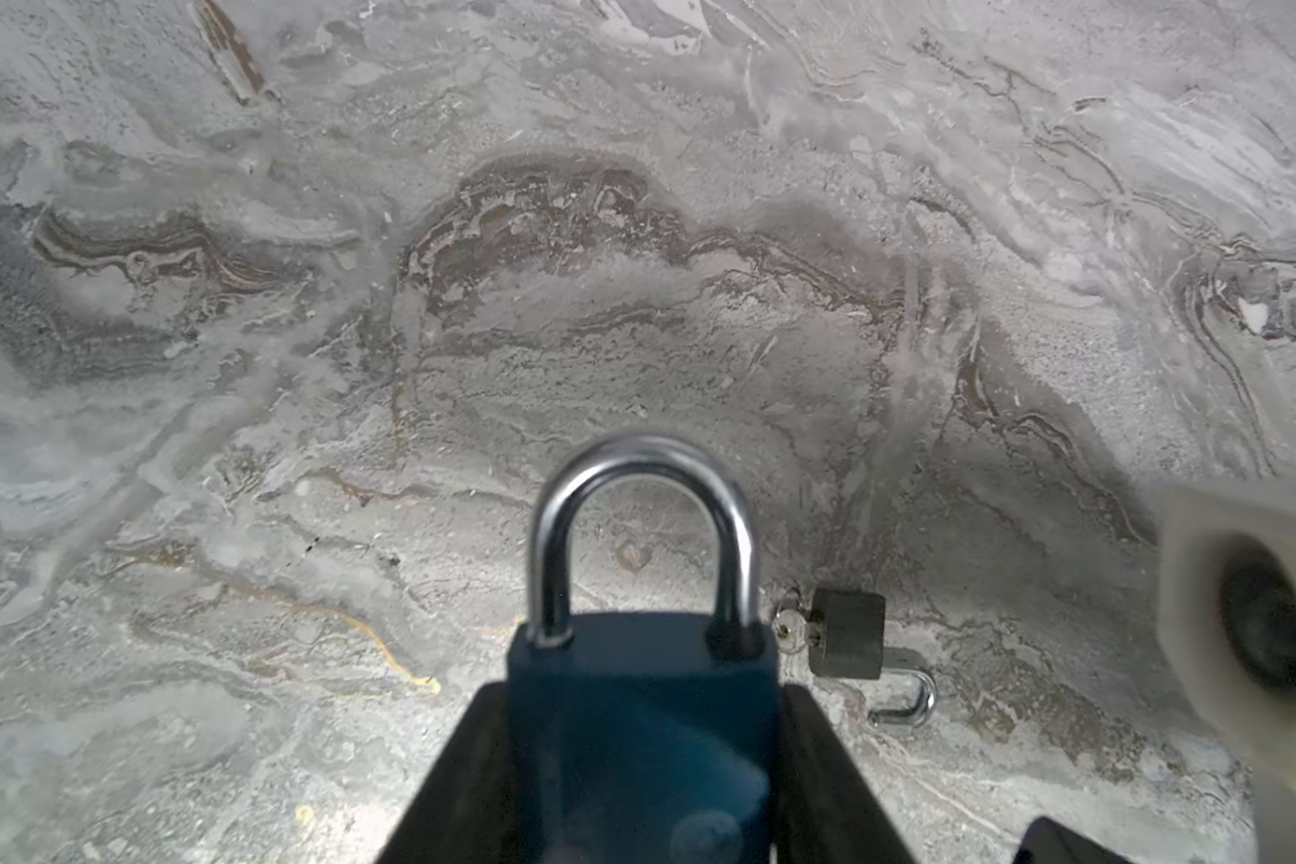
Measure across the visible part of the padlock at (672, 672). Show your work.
Actual size: about 3.5 cm
Edge pixels: (507, 676), (776, 671)
Size in the image = sqrt((776 - 507)^2 + (676 - 671)^2) = 269 px
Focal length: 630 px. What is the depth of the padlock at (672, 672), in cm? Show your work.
Depth = focal length * actual size / size in the image = 630 * 3.5 / 269 = 8.2 cm
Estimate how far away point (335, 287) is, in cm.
23.7
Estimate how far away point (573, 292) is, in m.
0.26
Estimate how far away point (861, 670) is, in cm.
25.5
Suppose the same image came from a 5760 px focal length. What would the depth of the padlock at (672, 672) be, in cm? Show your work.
Depth = focal length * actual size / size in the image = 5760 * 3.5 / 269 = 74.9 cm
